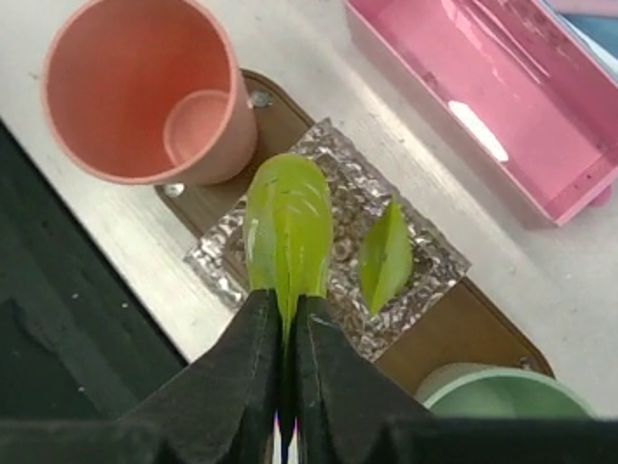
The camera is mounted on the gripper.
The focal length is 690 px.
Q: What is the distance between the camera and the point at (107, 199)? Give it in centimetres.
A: 45.5 cm
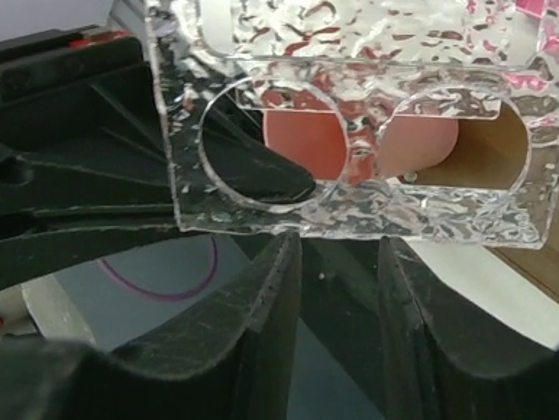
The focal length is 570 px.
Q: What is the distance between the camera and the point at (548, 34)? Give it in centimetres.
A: 11.8 cm
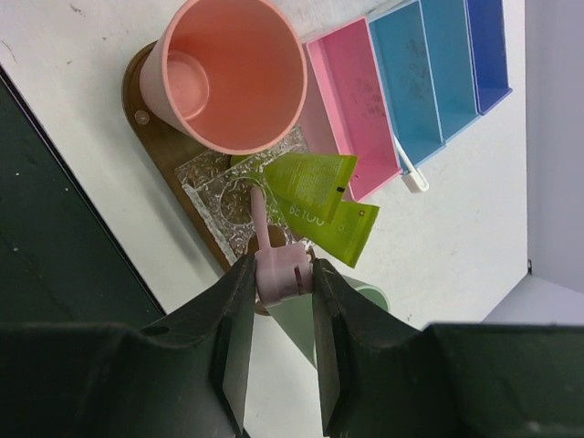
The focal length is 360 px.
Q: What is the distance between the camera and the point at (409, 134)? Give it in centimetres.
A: 46.9 cm
